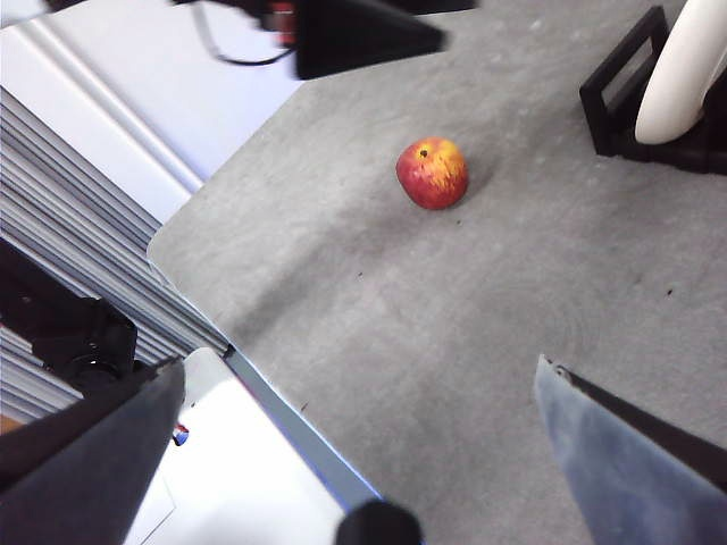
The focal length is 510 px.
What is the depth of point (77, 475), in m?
0.08
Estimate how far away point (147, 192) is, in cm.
148.0
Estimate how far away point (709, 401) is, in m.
0.33
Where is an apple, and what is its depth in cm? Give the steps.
Pixel: (429, 167)
Endpoints: (417, 141), (449, 206)
Apparent size = √((449 - 417)² + (206 - 141)²) = 72 px
Physical size ≈ 7.8 cm
Depth = focal length · physical size / apparent size = 510 · 7.8 / 72 = 55.2 cm
